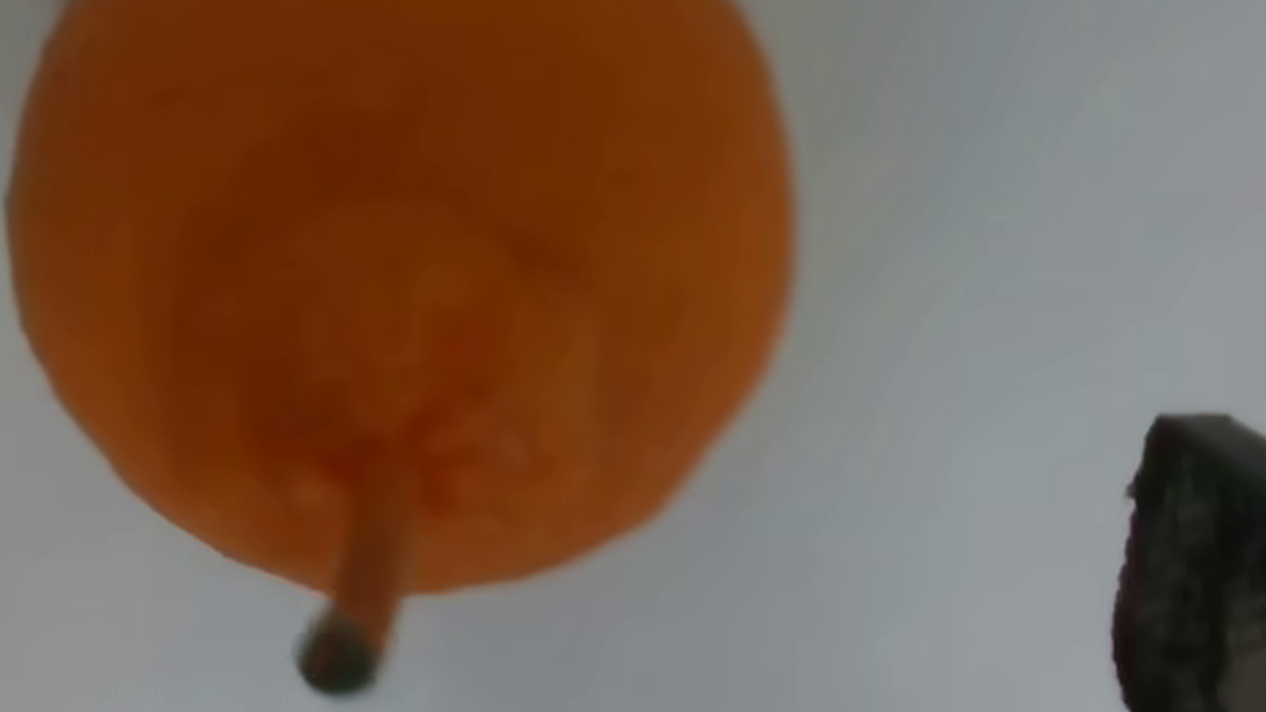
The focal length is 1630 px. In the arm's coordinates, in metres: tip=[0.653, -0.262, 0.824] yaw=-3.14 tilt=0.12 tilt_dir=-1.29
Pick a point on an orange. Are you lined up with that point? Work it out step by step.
Orange: at (403, 207)
Spot straight below the gripper: (498, 431)
Error right in the picture ≈ -0.009 m
Error up in the picture ≈ 0.016 m
Picture right, in the arm's axes = (cos(yaw), sin(yaw)) = (cos(-3.14), sin(-3.14)) = (-1.000, -0.002)
Picture up, in the arm's axes = (-sin(yaw), cos(yaw)) = (0.002, -1.000)
Move = error right × picture right + error up × picture up = -0.009 × (-1.000, -0.002) + 0.016 × (0.002, -1.000) = (0.009, -0.016) m
New position = tip + move = (0.653, -0.262) + (0.009, -0.016) = (0.662, -0.278) m
Length of the move = √(0.009² + (-0.016)²) = 0.018 m
Lined up (within 0.02 m)? 0.018 < 0.02, so yes
